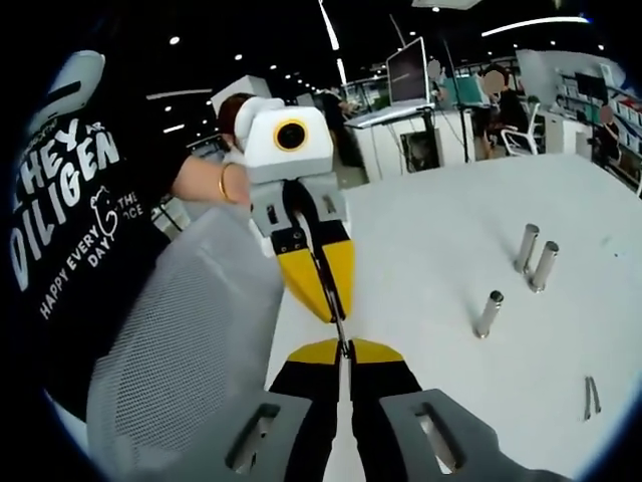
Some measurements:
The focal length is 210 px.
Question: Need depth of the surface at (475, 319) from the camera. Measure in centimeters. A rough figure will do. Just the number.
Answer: 18

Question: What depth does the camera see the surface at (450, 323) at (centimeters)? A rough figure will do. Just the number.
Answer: 19

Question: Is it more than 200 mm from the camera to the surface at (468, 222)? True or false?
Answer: True

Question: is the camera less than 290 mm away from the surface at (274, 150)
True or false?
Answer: True

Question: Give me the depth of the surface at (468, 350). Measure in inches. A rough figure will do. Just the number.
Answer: 6

